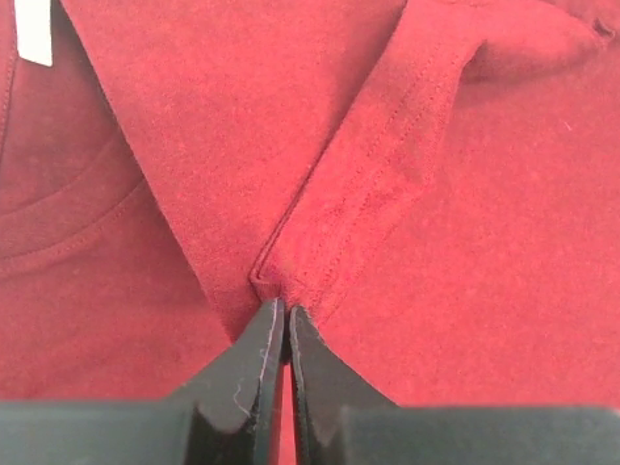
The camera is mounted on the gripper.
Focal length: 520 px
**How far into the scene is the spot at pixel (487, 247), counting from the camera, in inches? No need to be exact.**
10

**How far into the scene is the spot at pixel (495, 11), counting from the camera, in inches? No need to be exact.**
8

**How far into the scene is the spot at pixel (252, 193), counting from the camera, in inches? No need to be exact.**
8

